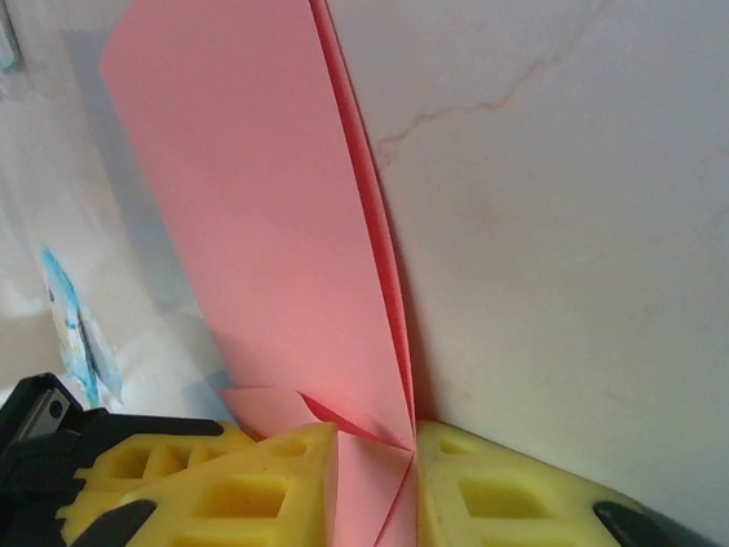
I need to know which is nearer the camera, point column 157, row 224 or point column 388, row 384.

Point column 388, row 384, it seems.

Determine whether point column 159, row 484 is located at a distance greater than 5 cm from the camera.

yes

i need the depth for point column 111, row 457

Estimated at 14.6 cm.

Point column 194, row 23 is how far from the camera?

10.4 cm, roughly.

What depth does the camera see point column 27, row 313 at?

67.0 cm or so.

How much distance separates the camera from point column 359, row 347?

The depth is 9.7 cm.

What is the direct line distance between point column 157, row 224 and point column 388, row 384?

12.0 cm or so.

